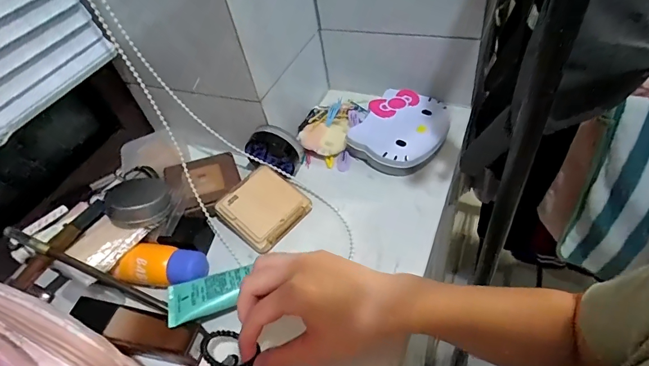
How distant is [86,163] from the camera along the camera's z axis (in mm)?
515

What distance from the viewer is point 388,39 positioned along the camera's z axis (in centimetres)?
47.8

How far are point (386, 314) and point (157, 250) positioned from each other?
23.7cm

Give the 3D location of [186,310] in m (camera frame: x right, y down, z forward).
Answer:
(-0.118, 0.109, 0.328)

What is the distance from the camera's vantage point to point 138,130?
517 mm

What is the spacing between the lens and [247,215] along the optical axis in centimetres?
40.5

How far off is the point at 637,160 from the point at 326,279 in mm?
551

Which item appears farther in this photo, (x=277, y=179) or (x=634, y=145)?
(x=634, y=145)

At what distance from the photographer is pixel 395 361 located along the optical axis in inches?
12.23

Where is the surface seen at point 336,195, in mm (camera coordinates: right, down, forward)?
(13, 14, 427)

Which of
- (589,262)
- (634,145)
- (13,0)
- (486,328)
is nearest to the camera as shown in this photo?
(486,328)

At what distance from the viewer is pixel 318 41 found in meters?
0.513

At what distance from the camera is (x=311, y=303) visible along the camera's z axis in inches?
10.21

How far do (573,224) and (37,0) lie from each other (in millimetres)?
820

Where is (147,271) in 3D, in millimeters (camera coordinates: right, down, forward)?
(-167, 84, 363)

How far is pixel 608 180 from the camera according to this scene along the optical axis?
1.943ft

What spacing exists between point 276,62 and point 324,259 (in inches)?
13.54

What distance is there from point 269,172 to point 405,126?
16.5cm

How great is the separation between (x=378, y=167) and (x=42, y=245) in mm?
341

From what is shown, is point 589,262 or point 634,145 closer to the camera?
point 634,145

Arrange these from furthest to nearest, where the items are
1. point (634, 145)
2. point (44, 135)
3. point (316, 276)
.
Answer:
point (634, 145), point (44, 135), point (316, 276)

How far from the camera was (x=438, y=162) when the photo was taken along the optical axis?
443mm

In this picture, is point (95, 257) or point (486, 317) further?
point (95, 257)
